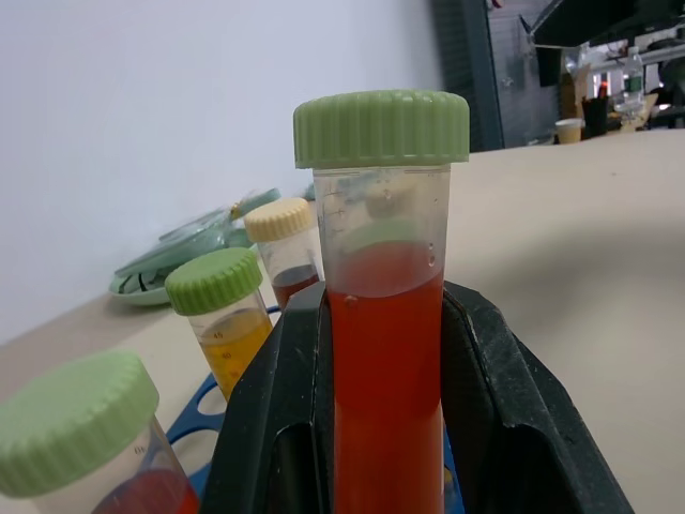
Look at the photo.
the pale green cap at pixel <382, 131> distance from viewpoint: 0.069 m.
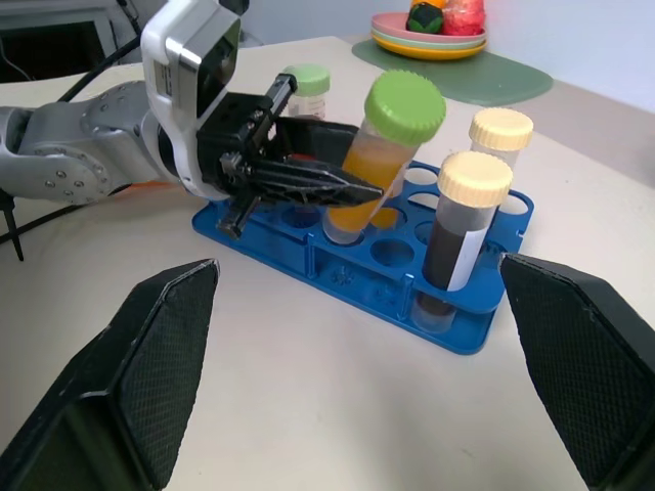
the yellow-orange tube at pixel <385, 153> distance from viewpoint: 0.204 m.
